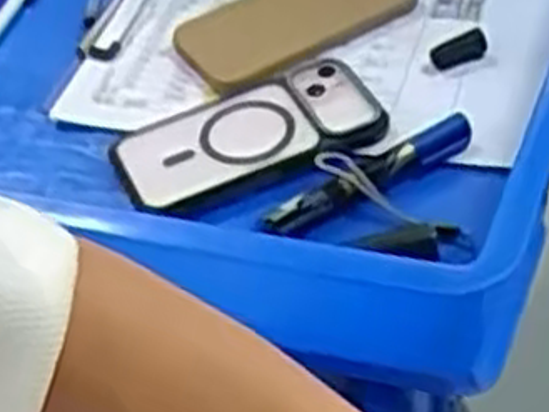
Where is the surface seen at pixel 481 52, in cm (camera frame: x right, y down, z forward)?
(12.7, -9.4, 71.6)

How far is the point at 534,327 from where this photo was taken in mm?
2195

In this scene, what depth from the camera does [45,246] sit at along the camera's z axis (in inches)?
16.62

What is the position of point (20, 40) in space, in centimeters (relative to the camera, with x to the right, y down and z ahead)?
(-16.5, -10.7, 79.3)

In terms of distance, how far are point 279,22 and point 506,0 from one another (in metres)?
0.148

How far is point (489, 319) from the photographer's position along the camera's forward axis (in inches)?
20.03

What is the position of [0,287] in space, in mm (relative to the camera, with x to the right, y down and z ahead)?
(-90, 27, 392)

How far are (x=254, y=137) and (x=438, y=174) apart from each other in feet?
0.359

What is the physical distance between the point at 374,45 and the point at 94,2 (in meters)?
0.206

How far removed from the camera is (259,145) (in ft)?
2.221

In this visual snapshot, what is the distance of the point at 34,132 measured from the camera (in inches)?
28.93

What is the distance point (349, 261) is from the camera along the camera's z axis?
49.6cm

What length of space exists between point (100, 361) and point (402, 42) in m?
0.381

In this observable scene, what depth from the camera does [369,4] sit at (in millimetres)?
766

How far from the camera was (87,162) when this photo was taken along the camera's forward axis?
0.715m

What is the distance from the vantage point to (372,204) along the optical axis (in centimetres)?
63.4

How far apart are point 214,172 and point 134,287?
0.765ft

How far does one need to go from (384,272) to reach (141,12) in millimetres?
382
